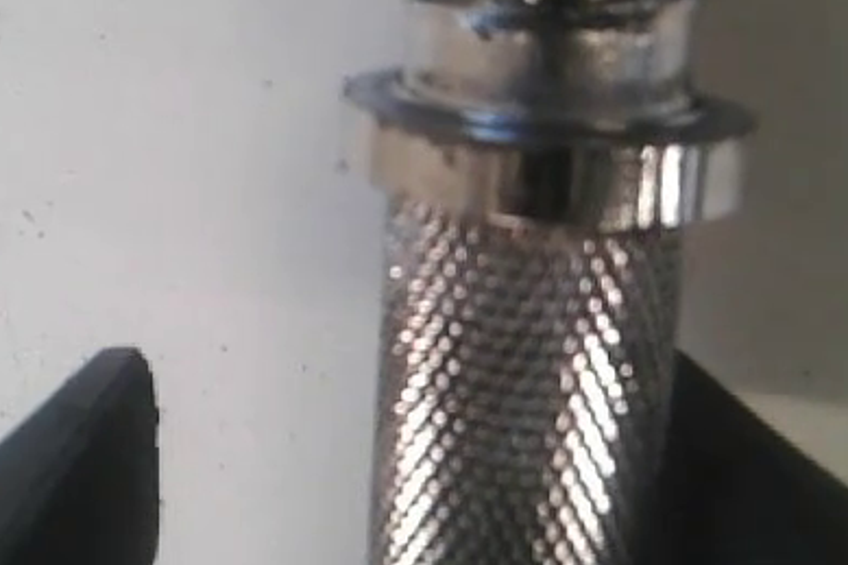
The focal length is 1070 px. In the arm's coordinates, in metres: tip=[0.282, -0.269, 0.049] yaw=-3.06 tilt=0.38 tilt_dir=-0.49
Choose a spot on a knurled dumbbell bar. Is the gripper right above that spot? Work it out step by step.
Knurled dumbbell bar: pixel (526, 472)
Where the gripper would land: (457, 327)
Error right in the picture ≈ 0.021 m
Error up in the picture ≈ 0.010 m, ignoring height (the point only appears below the landing spot because of the viewpoint)
Picture right, in the arm's axes = (cos(yaw), sin(yaw)) = (cos(-3.06), sin(-3.06)) = (-0.997, -0.082)
Picture up, in the arm's axes = (-sin(yaw), cos(yaw)) = (0.082, -0.997)
Move = error right × picture right + error up × picture up = 0.021 × (-0.997, -0.082) + 0.010 × (0.082, -0.997) = (-0.020, -0.012) m
New position = tip + move = (0.282, -0.269) + (-0.020, -0.012) = (0.262, -0.281) m
Length of the move = √((-0.020)² + (-0.012)²) = 0.023 m
Lined up (within 0.02 m)? 0.023 ≥ 0.02, so no
